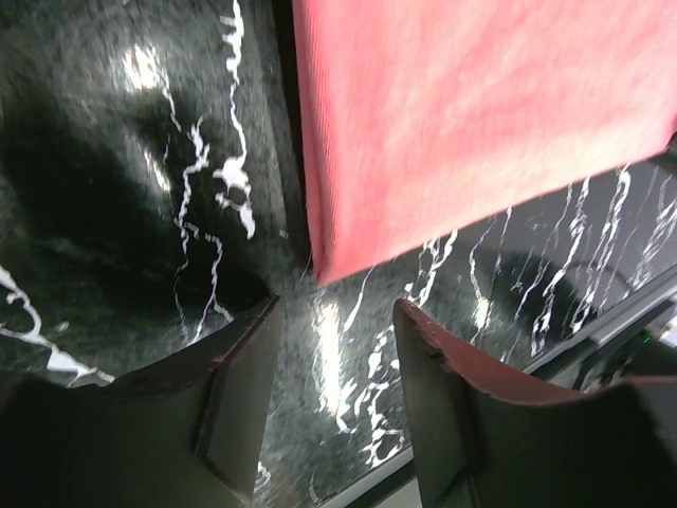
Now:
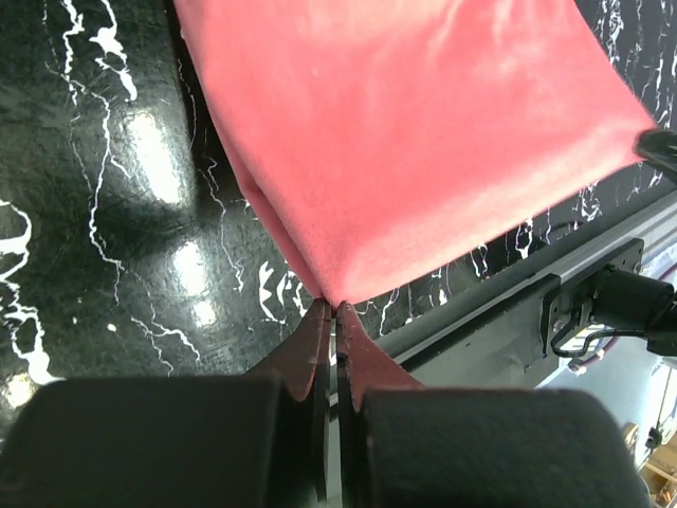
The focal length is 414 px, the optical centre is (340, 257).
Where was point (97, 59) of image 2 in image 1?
[217, 195]
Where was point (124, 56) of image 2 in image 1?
[247, 188]
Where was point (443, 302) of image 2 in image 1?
hidden
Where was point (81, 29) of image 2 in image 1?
[206, 162]
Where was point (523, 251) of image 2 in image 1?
[576, 326]
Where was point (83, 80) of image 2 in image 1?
[197, 222]
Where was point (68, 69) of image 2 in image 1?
[182, 211]
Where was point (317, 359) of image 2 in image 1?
on the gripper
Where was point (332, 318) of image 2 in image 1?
on the gripper
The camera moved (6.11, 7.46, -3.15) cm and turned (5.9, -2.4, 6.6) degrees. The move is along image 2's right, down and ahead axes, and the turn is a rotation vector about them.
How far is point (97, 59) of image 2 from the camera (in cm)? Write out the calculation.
Match in image 1: (217, 195)
Lens distortion: small
Without the rotation = (217, 195) rotated by (-5.9, 2.4, -6.6) degrees = (233, 252)
Parallax in y = 252 - 59 = 193 px
Pixels from centre = 252 - 257 = -5 px
Depth = (focal length * move down - pixels from centre * move ahead) / parallax = (414 * 7.46 - (-5) * (-3.15)) / 193 = (3088.44 - 15.75) / 193 = 3072.69 / 193 = 15.9 cm
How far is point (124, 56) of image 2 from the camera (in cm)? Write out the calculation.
Match in image 1: (247, 188)
Lens distortion: small
Without the rotation = (247, 188) rotated by (-5.9, 2.4, -6.6) degrees = (261, 241)
Parallax in y = 241 - 56 = 185 px
Pixels from centre = 241 - 257 = -16 px
Depth = (focal length * move down - pixels from centre * move ahead) / parallax = (414 * 7.46 - (-16) * (-3.15)) / 185 = (3088.44 - 50.4) / 185 = 3038.04 / 185 = 16.4 cm
